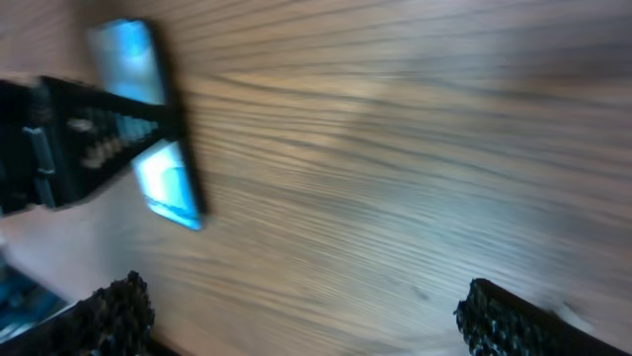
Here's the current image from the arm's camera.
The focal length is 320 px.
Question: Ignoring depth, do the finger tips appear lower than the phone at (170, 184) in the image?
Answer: Yes.

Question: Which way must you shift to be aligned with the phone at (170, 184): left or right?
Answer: Looks like left.

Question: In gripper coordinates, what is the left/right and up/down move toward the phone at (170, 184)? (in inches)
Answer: Move 4.5 in left and 1.5 in down.

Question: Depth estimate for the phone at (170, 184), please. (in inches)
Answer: Around 9.9 in.

